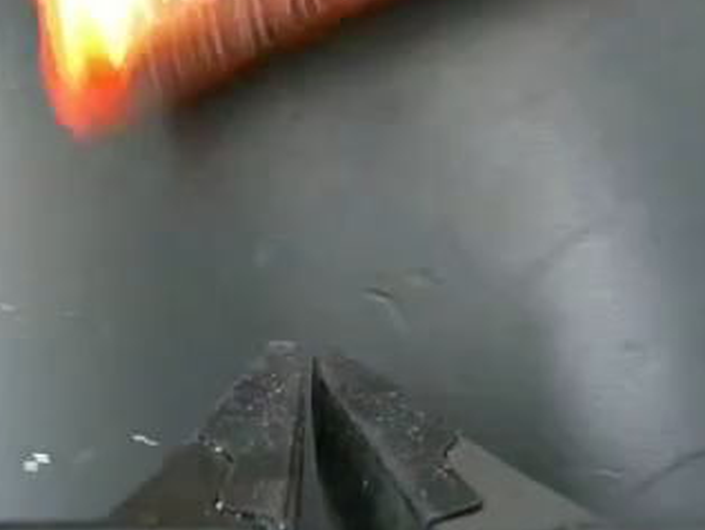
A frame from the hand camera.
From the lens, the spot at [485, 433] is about 0.153m away.
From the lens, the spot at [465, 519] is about 0.060m away.
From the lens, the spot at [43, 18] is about 0.195m away.
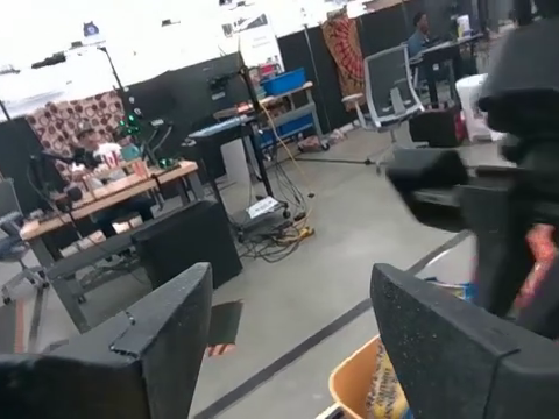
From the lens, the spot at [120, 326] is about 0.066m away.
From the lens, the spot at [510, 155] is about 0.191m away.
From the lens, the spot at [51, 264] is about 2.459m away.
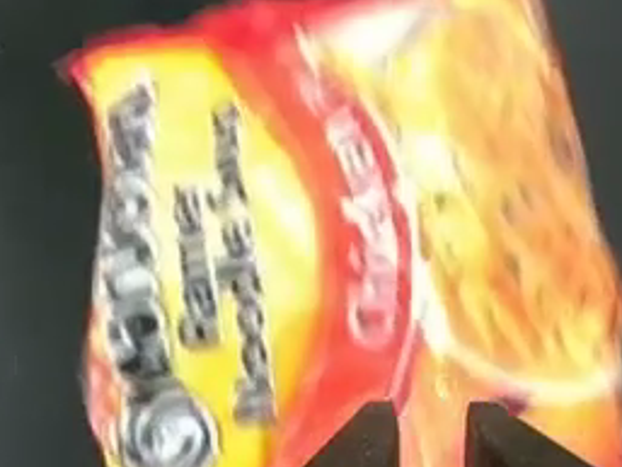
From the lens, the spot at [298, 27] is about 0.168m away.
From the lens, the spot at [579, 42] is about 0.195m away.
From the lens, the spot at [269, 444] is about 0.141m away.
